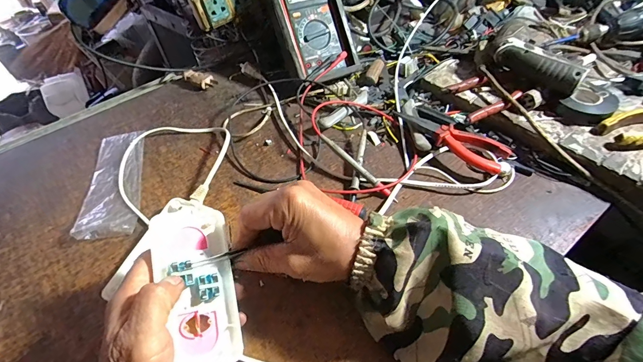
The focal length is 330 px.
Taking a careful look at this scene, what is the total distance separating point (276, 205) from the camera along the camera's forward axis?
26.1 centimetres

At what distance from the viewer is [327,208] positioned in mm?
275

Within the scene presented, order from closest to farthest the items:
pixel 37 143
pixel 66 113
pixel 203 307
pixel 203 307 < pixel 37 143 < pixel 66 113

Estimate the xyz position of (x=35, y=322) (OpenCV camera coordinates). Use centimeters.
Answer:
(-27.8, 13.8, 32.7)

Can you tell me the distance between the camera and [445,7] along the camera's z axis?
66.4 cm

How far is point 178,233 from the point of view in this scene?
11.36 inches

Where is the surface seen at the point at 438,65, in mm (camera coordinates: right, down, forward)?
(191, -188, 545)

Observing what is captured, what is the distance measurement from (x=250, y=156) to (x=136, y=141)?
0.17 metres

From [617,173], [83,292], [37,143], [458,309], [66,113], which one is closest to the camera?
[458,309]

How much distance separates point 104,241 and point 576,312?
0.46m

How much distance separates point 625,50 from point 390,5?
39.0 cm

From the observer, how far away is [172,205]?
39.0cm

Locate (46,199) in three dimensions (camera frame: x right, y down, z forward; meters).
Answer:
(-0.350, 0.024, 0.428)

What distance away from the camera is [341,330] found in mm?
306

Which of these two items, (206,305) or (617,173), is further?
(617,173)

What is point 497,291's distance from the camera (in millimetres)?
253

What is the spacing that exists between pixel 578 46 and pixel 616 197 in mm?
303

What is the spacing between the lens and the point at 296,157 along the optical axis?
45.6 cm

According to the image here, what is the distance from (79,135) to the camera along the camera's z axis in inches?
20.03

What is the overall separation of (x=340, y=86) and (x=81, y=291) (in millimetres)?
427

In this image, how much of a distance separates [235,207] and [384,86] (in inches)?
11.87

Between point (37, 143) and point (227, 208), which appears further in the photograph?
point (37, 143)

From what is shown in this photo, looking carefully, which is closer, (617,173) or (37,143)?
(617,173)
